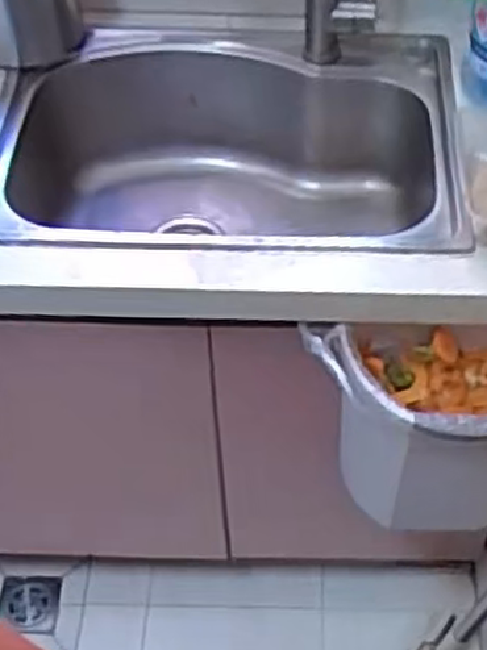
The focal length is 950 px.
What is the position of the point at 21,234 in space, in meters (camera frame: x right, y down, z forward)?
(-0.243, -0.097, 1.080)

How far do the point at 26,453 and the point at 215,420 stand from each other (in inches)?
11.40

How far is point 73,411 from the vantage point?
1.386 m

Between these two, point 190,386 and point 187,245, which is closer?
point 187,245

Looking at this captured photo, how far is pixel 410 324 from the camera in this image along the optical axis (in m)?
1.056

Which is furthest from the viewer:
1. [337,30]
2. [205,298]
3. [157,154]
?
[157,154]

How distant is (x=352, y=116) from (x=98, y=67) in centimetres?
35.6

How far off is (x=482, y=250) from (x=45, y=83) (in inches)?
25.65

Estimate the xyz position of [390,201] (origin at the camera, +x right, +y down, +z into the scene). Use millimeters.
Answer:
(212, -176, 1377)

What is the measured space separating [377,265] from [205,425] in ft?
1.496

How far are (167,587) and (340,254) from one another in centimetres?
80.3

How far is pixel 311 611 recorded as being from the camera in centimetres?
157.9

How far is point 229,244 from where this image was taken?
3.485 feet

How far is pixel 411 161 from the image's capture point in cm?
133.1

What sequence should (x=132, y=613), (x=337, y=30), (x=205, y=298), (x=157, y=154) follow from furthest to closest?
1. (x=132, y=613)
2. (x=157, y=154)
3. (x=337, y=30)
4. (x=205, y=298)

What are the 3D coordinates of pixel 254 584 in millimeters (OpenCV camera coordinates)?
(18, 450, 1607)

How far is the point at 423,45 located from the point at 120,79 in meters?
0.418

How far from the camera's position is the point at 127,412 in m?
1.383

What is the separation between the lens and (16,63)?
1295 millimetres

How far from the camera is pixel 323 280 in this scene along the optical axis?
103.8cm

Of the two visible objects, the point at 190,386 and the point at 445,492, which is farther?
the point at 190,386

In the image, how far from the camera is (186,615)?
1589 millimetres

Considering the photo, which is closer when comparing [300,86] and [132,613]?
[300,86]
